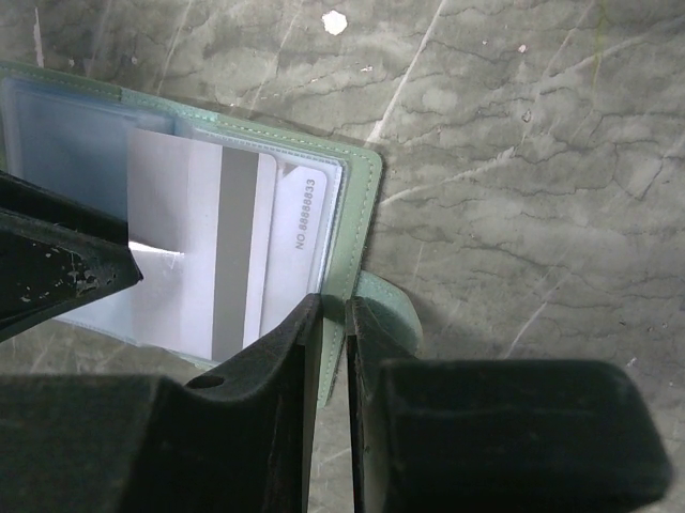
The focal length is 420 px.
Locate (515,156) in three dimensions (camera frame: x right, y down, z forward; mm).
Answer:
(49, -29, 124)

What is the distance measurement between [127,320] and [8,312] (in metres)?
0.059

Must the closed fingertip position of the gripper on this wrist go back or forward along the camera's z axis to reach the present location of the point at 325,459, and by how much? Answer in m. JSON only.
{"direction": "forward", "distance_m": 0.031}

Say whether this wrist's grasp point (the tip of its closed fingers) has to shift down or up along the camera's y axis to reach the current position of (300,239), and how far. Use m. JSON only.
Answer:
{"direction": "up", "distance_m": 0.022}

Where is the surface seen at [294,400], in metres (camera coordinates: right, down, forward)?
(-0.011, 0.030, 0.087)

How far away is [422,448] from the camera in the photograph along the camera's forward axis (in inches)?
1.19

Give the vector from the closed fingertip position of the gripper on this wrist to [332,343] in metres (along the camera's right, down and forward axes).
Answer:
(-0.004, 0.017, 0.010)

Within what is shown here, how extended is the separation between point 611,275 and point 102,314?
19.7 cm

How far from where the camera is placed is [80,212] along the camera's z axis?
0.150 metres

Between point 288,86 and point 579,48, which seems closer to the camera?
point 579,48

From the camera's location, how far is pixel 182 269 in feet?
0.528

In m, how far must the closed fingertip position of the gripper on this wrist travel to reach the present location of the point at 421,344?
0.033

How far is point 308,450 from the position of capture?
113 millimetres

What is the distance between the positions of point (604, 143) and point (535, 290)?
4.8cm

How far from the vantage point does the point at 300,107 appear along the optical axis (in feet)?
0.452

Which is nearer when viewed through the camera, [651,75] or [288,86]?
[651,75]

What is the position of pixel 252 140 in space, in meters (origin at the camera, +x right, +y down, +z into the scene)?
(-0.034, -0.039, 0.143)

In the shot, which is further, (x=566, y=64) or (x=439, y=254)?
(x=439, y=254)

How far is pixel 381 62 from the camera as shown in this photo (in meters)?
0.127

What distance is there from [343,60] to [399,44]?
18 millimetres

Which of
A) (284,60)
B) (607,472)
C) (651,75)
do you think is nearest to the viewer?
(607,472)

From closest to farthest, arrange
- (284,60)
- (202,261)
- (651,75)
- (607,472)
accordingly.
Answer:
(607,472), (651,75), (284,60), (202,261)

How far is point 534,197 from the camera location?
0.126 meters

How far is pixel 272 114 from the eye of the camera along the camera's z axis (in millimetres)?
141

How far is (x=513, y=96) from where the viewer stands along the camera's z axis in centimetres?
12.0
